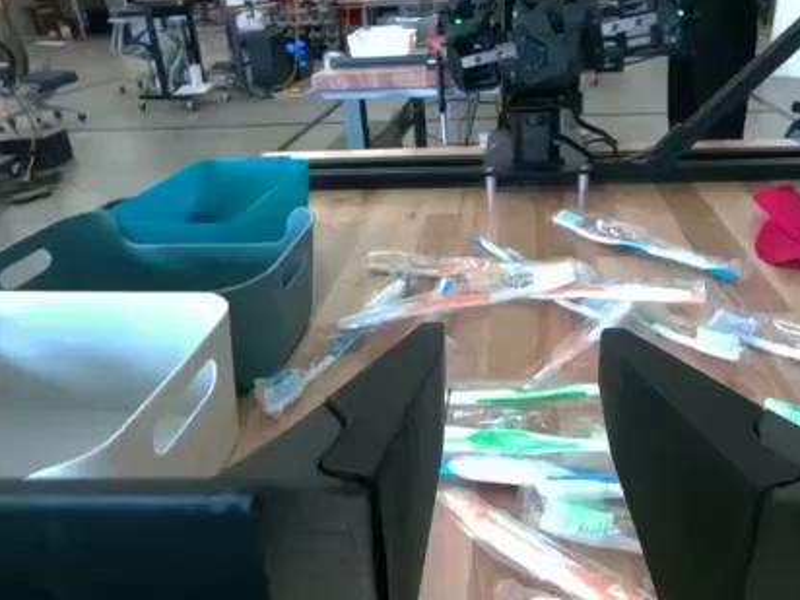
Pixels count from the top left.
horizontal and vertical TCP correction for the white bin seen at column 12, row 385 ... left by 29.2 centimeters; down by 15.0 centimeters
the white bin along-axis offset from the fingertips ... 23.6 centimeters
